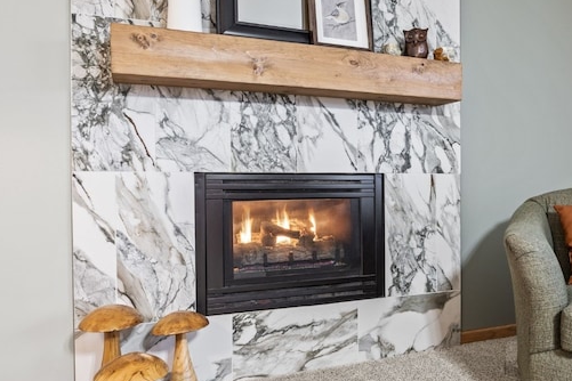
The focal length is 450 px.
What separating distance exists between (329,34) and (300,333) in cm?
139

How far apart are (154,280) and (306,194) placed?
77 centimetres

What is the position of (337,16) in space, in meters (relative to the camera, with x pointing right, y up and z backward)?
(0.24, 0.80, -2.09)

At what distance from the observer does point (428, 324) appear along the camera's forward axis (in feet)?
7.72

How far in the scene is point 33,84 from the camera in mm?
1776

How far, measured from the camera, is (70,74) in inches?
71.4

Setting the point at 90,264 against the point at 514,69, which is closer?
the point at 90,264

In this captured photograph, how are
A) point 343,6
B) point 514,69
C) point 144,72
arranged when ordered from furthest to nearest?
1. point 514,69
2. point 343,6
3. point 144,72

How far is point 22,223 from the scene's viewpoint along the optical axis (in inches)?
69.5

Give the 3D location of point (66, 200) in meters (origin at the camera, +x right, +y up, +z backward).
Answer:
(-0.87, -0.04, -1.81)

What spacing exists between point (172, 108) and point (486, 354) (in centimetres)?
194

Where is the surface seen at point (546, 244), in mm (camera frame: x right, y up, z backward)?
(960, -200, -1647)

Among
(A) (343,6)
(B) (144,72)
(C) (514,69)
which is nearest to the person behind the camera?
(B) (144,72)

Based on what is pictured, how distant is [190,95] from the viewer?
76.9 inches

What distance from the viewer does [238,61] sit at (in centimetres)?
181

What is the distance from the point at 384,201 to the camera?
2267 mm

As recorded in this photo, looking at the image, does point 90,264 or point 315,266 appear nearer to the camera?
point 90,264

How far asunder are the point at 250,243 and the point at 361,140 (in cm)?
74

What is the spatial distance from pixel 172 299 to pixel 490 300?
1.78 metres

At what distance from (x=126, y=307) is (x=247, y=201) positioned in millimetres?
664

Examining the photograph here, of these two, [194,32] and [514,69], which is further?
[514,69]

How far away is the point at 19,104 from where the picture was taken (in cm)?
176

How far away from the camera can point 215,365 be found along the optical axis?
6.47 ft
